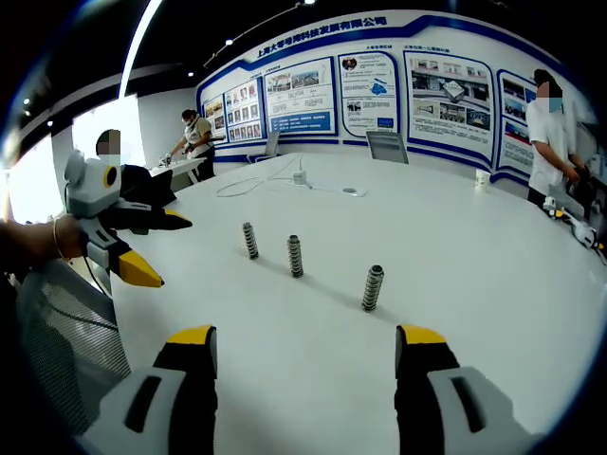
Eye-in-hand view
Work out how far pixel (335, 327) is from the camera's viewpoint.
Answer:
18.9 cm
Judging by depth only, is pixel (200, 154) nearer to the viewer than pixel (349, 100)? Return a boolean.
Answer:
False
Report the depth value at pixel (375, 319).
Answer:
19.1 cm
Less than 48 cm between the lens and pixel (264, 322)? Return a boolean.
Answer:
True
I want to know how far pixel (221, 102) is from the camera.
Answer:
305.7 cm
